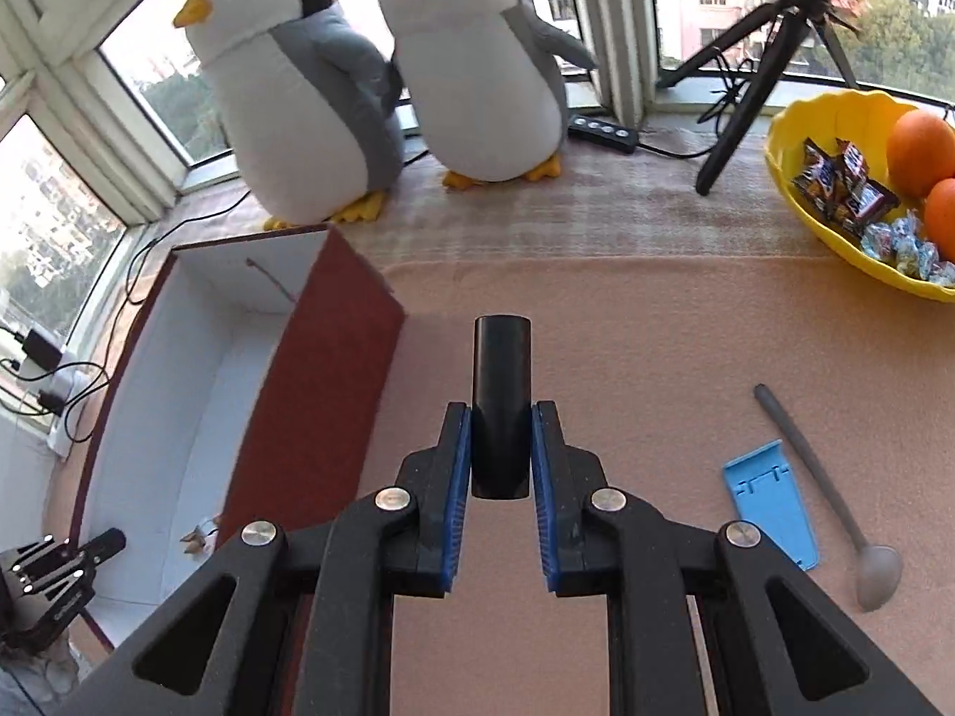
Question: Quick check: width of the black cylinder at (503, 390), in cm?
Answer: 1.6 centimetres.

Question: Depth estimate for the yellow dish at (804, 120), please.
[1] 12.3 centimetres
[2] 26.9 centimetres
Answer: 2

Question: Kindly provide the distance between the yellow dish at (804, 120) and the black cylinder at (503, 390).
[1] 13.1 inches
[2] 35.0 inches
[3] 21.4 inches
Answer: 1

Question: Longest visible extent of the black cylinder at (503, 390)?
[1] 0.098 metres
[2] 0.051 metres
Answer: 2

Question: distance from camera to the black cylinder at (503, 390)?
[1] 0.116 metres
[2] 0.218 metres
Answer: 1

